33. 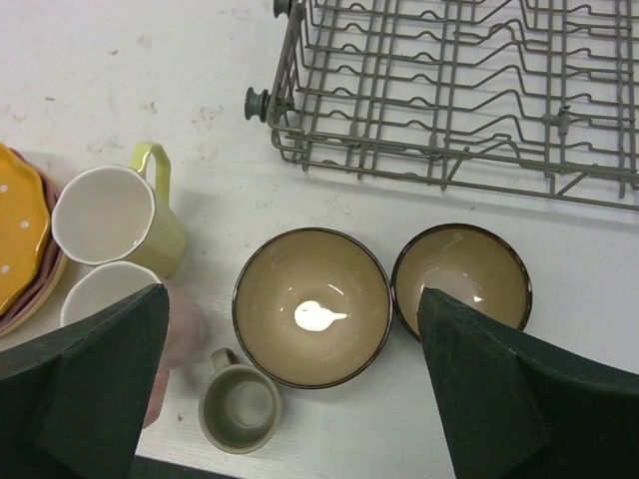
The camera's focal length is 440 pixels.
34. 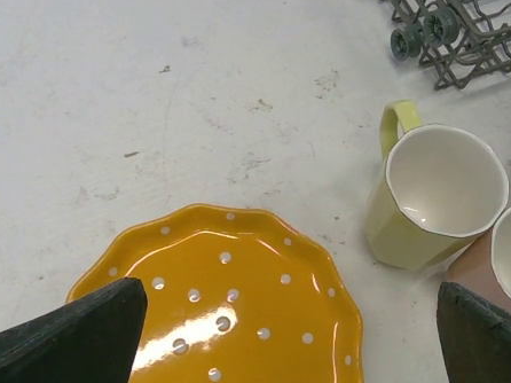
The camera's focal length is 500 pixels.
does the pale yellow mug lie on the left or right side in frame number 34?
right

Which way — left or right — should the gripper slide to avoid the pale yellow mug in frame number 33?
right

